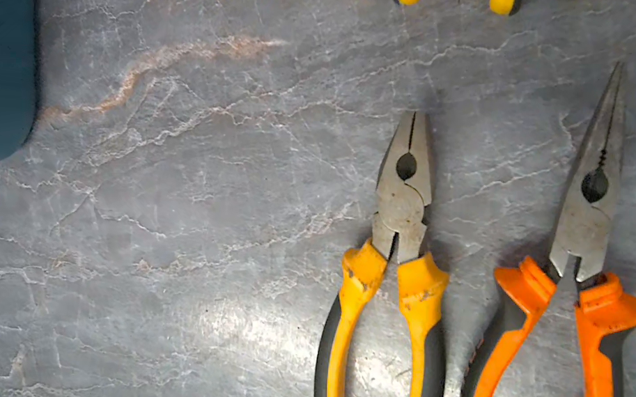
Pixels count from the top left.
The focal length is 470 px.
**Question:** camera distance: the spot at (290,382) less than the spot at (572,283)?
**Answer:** No.

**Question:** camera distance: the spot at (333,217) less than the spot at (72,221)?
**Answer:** Yes.

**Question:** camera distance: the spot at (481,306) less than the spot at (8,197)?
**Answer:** Yes.

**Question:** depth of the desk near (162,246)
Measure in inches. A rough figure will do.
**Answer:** Around 10 in.

